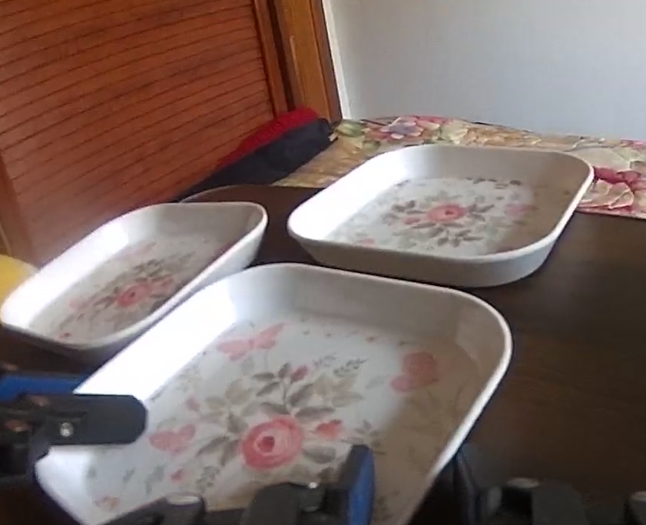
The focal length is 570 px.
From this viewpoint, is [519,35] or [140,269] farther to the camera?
[519,35]

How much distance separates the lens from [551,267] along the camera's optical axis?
9.60 inches

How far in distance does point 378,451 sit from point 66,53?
0.901m

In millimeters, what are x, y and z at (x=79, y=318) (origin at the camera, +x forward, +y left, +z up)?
(297, 138, -28)

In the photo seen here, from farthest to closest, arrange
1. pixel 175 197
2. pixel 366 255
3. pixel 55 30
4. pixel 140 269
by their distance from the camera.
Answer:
1. pixel 175 197
2. pixel 55 30
3. pixel 140 269
4. pixel 366 255

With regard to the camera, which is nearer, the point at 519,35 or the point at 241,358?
the point at 241,358

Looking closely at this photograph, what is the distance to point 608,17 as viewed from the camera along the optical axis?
5.245 feet

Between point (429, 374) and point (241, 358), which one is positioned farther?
point (241, 358)

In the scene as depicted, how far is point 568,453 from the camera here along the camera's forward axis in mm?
150

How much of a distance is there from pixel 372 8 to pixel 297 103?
1011mm

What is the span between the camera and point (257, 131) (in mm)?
1223

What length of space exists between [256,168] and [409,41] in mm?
1245

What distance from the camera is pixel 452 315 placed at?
180 mm

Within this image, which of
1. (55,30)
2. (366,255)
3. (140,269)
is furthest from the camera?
(55,30)

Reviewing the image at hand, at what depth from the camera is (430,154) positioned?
1.207 ft

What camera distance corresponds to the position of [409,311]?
0.624 ft

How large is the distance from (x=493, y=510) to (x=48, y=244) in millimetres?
900

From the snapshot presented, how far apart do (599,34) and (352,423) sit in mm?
1921

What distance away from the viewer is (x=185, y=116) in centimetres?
106.2

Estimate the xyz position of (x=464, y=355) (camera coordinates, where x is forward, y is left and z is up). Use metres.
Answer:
(0.174, -0.045, -0.029)

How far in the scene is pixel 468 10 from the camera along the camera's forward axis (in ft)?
6.120

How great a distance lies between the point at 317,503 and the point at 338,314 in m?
0.117

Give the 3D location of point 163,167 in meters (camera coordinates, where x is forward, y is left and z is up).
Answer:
(1.033, 0.304, 0.182)
